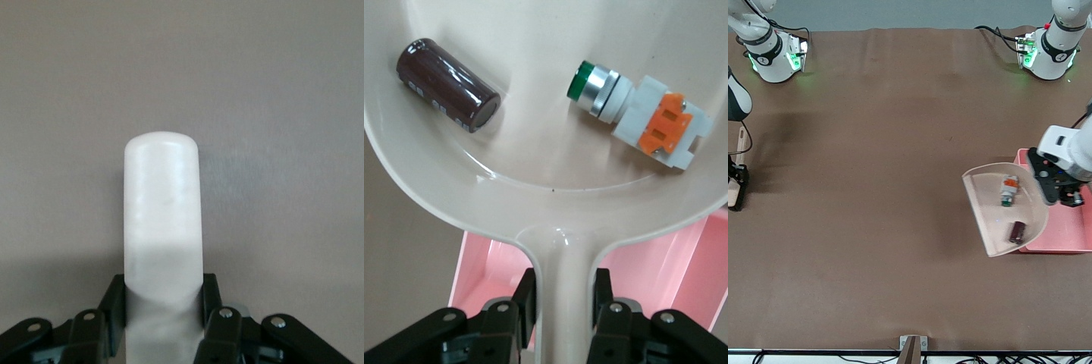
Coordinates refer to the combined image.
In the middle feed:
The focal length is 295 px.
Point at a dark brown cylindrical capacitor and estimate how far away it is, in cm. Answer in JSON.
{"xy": [448, 86], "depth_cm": 15.8}
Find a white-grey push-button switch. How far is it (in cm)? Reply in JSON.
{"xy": [639, 114], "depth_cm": 17.1}
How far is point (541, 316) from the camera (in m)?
0.134
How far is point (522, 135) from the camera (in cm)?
17.8
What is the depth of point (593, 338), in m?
0.092
